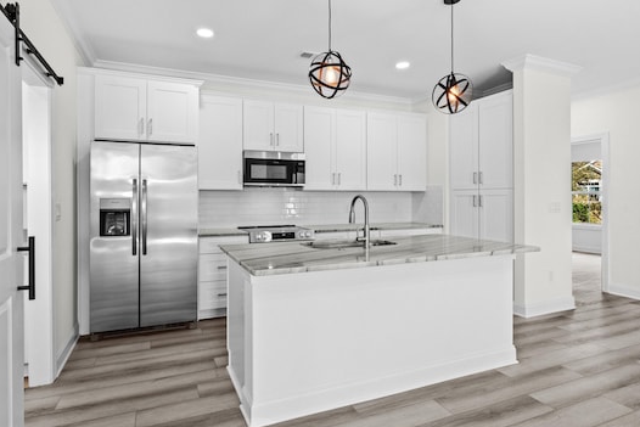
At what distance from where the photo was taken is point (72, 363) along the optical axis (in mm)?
2904

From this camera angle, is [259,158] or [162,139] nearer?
[162,139]

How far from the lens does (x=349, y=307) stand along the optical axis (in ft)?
7.84

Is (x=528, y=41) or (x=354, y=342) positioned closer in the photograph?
(x=354, y=342)

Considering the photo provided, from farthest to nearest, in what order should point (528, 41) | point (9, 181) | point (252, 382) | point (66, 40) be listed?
point (528, 41), point (66, 40), point (252, 382), point (9, 181)

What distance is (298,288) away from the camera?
2.23 meters

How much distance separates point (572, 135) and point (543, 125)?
185 centimetres

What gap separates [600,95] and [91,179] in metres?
6.26

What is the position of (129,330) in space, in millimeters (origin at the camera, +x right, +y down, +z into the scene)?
(-1793, 1096, 3542)

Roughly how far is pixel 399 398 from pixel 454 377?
0.50 m

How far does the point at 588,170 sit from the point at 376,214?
6.26m

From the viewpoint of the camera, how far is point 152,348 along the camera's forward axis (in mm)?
3225

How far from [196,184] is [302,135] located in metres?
1.60

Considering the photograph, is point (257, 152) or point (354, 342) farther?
point (257, 152)

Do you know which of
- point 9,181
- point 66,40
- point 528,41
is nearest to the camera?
point 9,181

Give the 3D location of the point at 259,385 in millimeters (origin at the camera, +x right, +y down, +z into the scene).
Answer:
(-343, 964, 2176)

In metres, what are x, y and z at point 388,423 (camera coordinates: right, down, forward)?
(0.38, 1.17, 2.21)

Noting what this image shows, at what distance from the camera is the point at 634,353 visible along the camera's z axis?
3.29 meters

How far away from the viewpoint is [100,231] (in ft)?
10.9

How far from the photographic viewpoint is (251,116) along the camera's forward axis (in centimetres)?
443

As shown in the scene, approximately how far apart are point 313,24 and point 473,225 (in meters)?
3.09

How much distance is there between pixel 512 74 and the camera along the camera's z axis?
14.4 ft

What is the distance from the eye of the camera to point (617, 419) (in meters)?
2.33
